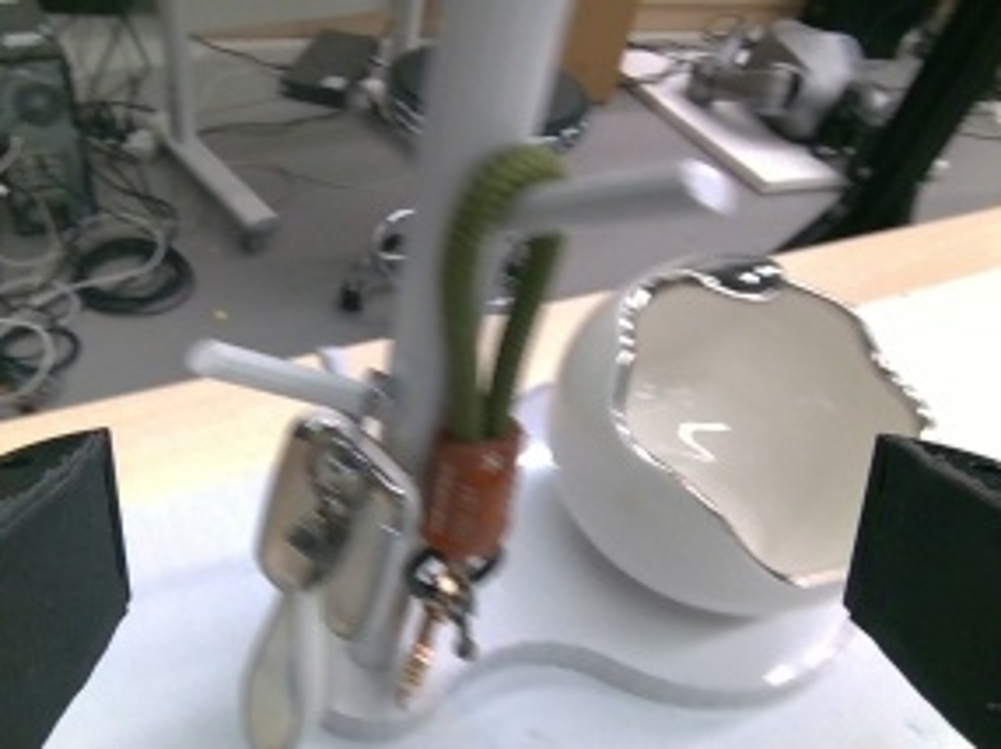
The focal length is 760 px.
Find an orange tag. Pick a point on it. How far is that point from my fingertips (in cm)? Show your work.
Where the fingertips would meet: at (474, 469), depth: about 11.4 cm
Orange tag: at (474, 467), depth: about 16.6 cm
Forward = object depth - fingertip depth = 16.6 - 11.4 = 5.2 cm
Right of the fingertips: about 0.4 cm
Down from the fingertips: about 0.3 cm
Total distance = sqrt(forward^2 + right^2 + down^2) = sqrt(5.2^2 + 0.4^2 + 0.3^2) = 5.2 cm
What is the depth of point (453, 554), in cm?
18.4
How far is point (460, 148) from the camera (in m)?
0.126
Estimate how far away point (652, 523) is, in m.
0.248
